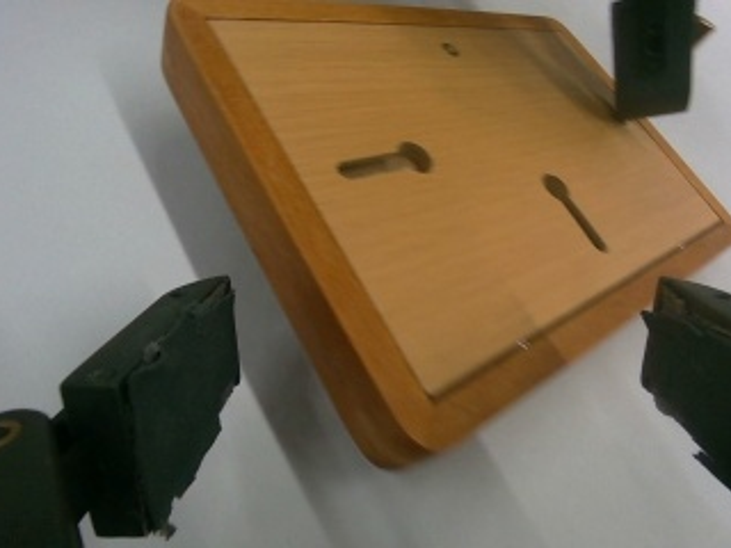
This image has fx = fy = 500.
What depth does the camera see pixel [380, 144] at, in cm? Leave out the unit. 13.7
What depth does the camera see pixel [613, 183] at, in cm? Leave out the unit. 16.6
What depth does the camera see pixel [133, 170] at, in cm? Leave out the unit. 13.9
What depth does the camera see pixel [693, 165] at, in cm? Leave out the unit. 22.9
